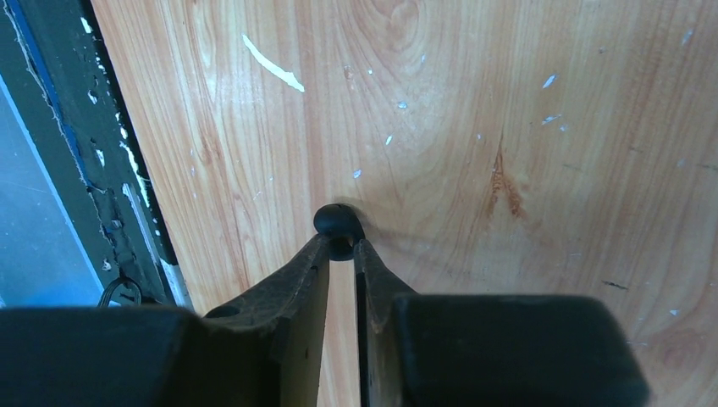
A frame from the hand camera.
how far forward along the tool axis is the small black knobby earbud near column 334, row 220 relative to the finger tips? Approx. 1.1 cm.
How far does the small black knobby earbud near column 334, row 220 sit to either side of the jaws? Left by 0.3 cm.
